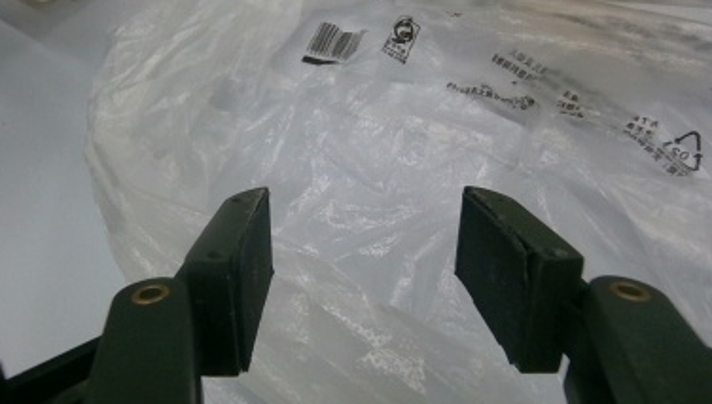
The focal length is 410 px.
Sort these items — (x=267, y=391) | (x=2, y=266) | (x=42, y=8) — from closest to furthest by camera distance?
(x=267, y=391) → (x=2, y=266) → (x=42, y=8)

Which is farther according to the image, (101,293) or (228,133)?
(228,133)

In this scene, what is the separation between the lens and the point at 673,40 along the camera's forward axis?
0.167 meters

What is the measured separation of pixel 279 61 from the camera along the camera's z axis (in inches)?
8.97

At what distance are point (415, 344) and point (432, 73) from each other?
0.126m

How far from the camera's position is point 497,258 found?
89mm

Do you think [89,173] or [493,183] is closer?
[493,183]

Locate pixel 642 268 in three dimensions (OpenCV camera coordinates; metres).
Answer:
(0.103, 0.024, 0.150)

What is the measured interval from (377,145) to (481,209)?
0.333ft

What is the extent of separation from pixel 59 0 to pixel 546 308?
371 millimetres

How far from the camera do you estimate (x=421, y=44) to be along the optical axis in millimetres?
199

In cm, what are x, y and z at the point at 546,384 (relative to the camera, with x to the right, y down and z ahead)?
(6.4, 6.1, 13.9)

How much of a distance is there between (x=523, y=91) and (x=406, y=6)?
2.96 inches

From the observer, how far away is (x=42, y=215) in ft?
0.679

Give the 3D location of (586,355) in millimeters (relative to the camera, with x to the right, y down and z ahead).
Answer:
(40, 27, 72)

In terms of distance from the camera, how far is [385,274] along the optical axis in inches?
6.51

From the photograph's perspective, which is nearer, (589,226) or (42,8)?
(589,226)

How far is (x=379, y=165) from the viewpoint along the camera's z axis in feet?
0.616

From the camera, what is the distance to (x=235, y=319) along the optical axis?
0.242 feet

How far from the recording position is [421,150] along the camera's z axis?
18.7 centimetres

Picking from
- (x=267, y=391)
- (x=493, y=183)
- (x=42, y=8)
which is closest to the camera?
(x=267, y=391)

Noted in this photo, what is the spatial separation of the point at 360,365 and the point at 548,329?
8.6 centimetres

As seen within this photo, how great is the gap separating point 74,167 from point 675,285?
0.278 m
